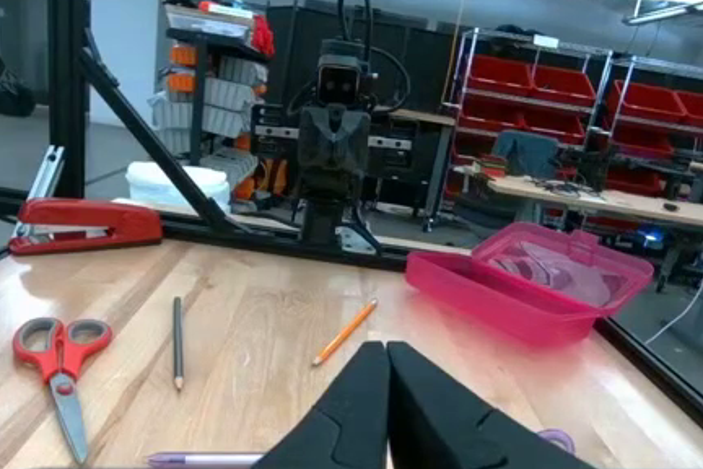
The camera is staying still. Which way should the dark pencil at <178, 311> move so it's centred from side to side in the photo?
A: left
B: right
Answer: B
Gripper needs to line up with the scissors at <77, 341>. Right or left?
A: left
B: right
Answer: A
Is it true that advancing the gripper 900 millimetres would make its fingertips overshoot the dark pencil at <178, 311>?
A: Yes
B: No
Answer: A
